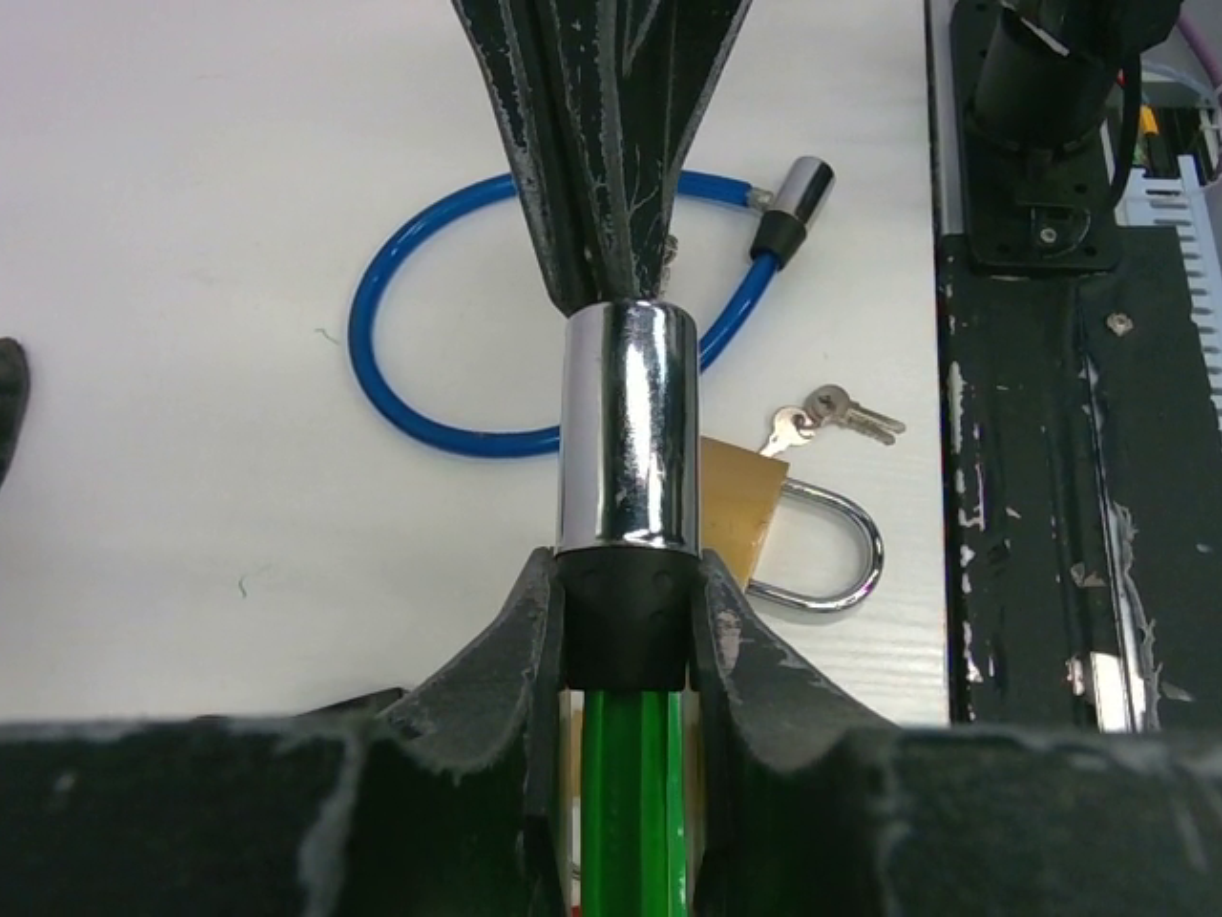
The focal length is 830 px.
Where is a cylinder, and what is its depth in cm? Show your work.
Pixel: (629, 421)
Edges: (628, 546), (631, 299)
Span in pixels = √((631 - 628)² + (546 - 299)²) = 247 px
Physical span ≈ 3.7 cm
Distance from the camera = focal length × physical span / span in pixels = 830 × 3.7 / 247 = 12.4 cm
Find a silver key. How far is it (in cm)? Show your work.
Pixel: (831, 405)
Edges: (811, 395), (894, 442)
Span in pixels = √((894 - 811)² + (442 - 395)²) = 95 px
Physical span ≈ 4.3 cm
Distance from the camera = focal length × physical span / span in pixels = 830 × 4.3 / 95 = 37.6 cm
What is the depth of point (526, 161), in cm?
12.2
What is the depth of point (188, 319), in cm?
44.4
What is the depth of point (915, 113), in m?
0.459
